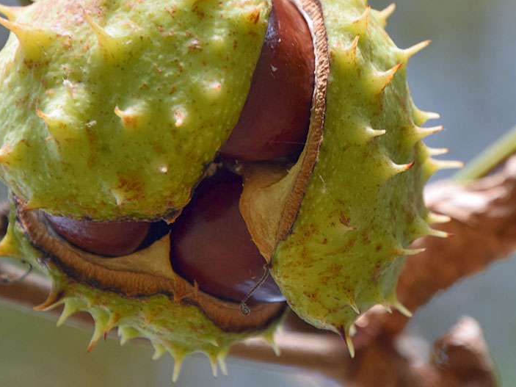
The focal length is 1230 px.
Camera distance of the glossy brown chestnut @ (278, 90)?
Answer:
About 0.140m
